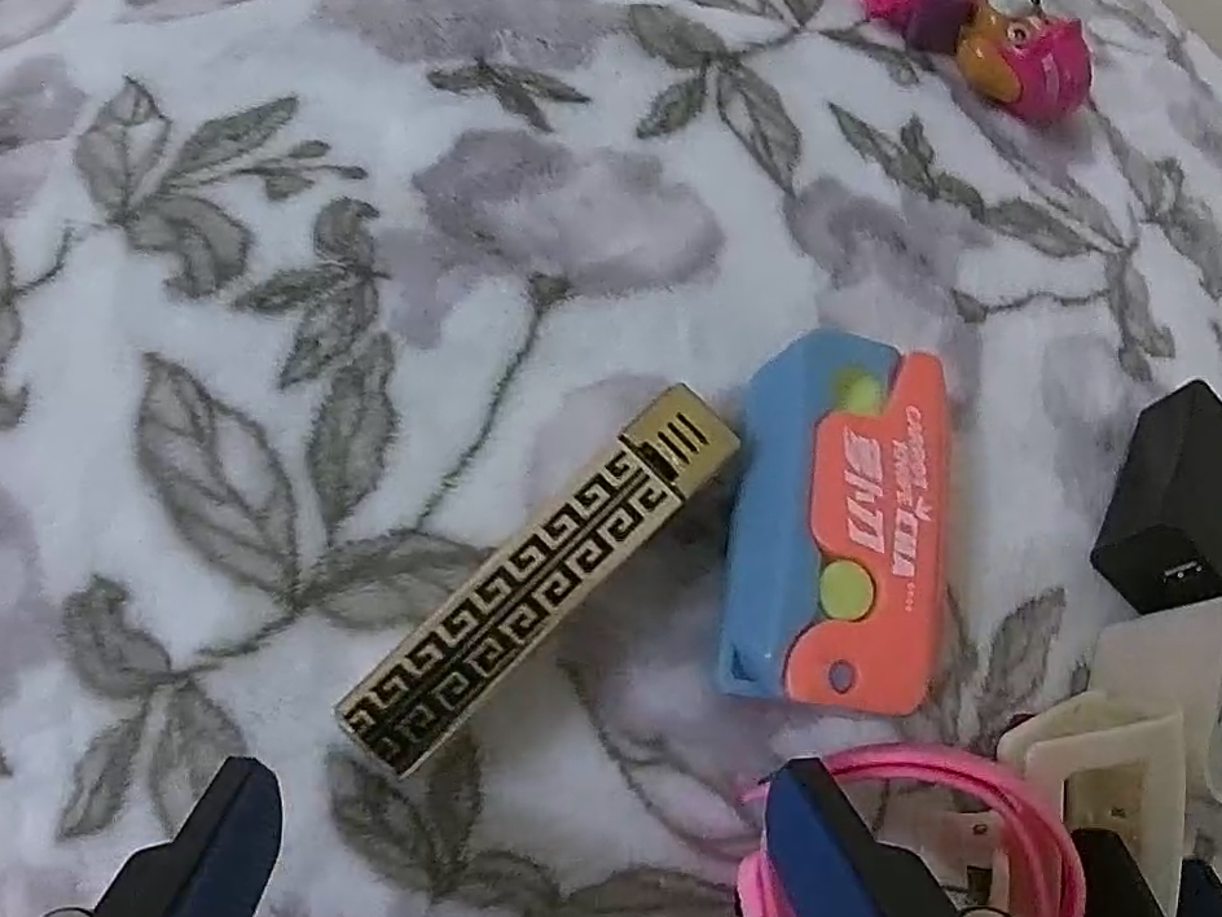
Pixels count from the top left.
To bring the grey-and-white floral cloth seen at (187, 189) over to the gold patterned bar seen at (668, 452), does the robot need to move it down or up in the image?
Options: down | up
down
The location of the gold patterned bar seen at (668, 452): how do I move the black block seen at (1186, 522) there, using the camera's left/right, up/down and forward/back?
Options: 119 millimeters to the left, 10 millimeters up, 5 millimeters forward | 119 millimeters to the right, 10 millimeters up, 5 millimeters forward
119 millimeters to the left, 10 millimeters up, 5 millimeters forward
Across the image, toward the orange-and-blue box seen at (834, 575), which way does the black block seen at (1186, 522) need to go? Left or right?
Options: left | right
left
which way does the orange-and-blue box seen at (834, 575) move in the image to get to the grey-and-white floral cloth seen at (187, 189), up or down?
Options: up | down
up
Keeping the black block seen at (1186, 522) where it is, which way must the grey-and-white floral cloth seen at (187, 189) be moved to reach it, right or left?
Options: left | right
right
